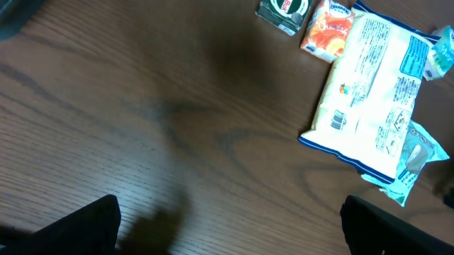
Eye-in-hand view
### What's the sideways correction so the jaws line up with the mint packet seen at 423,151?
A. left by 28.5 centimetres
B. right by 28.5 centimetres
B.

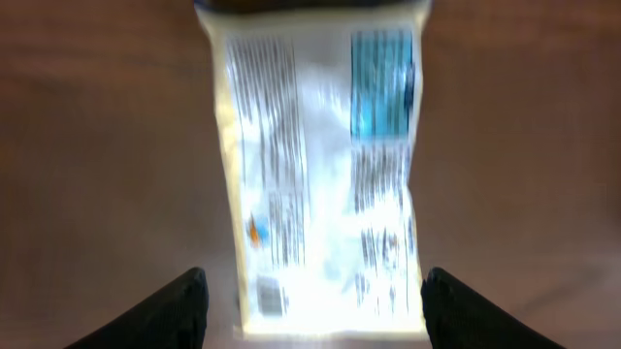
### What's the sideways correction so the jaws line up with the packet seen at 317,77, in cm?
right by 0.3 centimetres

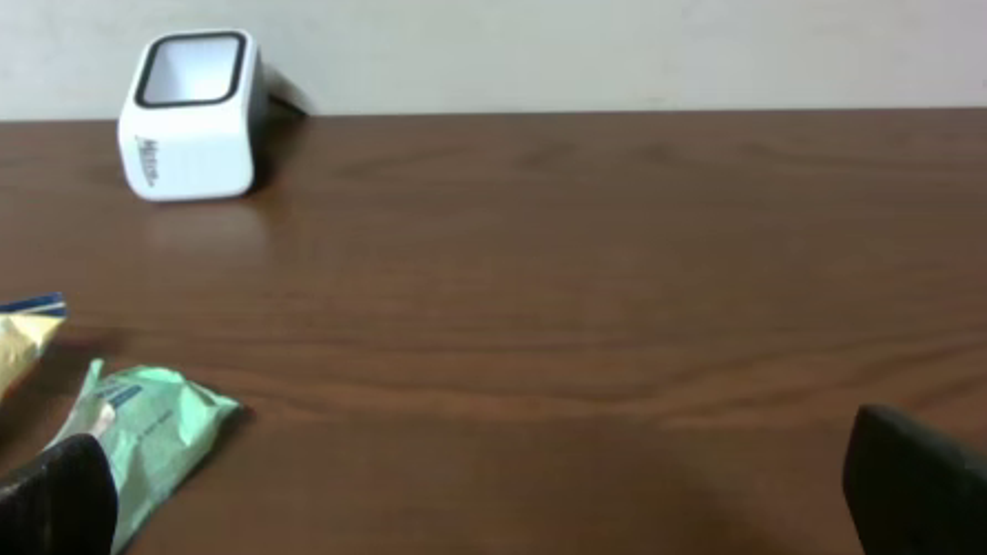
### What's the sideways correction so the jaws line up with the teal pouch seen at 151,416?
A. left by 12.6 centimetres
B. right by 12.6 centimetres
A.

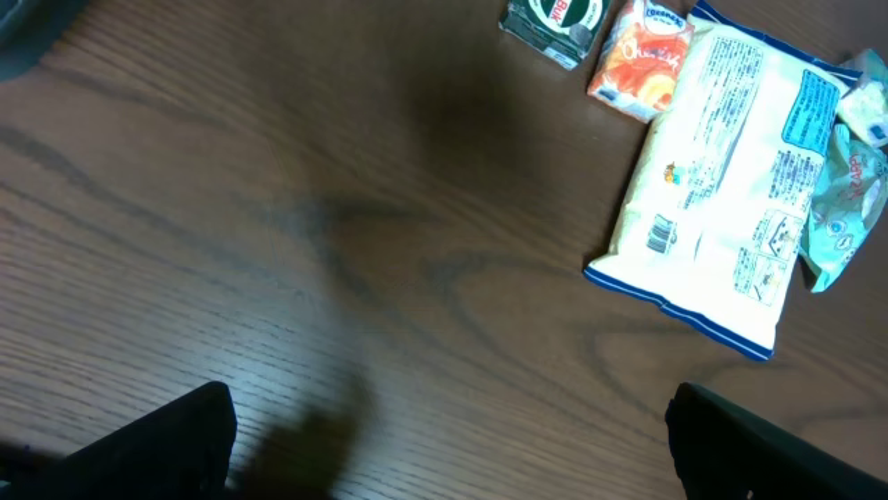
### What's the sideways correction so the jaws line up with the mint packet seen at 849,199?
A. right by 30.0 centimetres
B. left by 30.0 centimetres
A.

